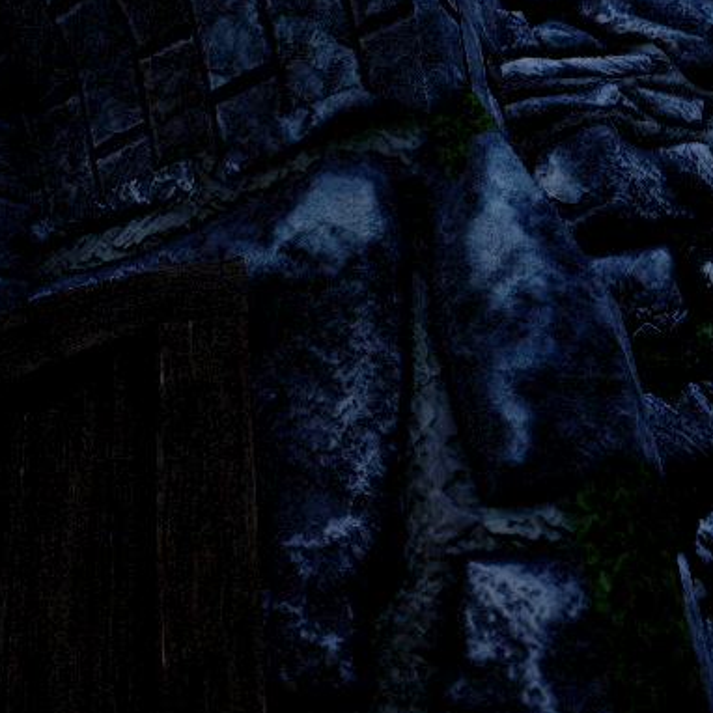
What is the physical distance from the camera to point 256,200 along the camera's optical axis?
112 cm

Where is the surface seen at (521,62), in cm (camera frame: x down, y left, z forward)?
(-90, -51, 168)

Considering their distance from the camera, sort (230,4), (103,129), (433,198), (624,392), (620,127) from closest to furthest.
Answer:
(624,392)
(433,198)
(230,4)
(103,129)
(620,127)

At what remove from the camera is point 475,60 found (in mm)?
1122

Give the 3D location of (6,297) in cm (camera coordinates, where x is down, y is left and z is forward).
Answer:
(-14, 75, 140)

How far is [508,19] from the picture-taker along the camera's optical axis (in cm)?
187

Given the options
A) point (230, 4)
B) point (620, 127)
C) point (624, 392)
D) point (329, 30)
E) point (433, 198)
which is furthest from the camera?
point (620, 127)

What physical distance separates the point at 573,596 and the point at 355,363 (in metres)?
0.44

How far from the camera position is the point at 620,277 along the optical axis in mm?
1569

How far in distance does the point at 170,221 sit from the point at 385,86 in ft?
1.70

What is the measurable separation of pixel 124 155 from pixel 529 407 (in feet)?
3.35

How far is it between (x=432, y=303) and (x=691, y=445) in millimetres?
1029

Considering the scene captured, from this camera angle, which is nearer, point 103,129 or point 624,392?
point 624,392

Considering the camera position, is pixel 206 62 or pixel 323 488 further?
pixel 206 62

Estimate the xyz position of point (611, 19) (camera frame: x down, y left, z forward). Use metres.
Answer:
(-1.21, -0.92, 1.92)

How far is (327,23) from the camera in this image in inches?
40.9

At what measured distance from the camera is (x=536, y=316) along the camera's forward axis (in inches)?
33.2

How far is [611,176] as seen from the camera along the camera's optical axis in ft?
5.05

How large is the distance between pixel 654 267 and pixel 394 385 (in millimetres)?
1061

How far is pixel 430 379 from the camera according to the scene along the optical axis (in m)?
0.90

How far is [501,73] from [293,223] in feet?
3.36

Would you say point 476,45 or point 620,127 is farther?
point 620,127

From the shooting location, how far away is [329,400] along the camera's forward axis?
3.24ft
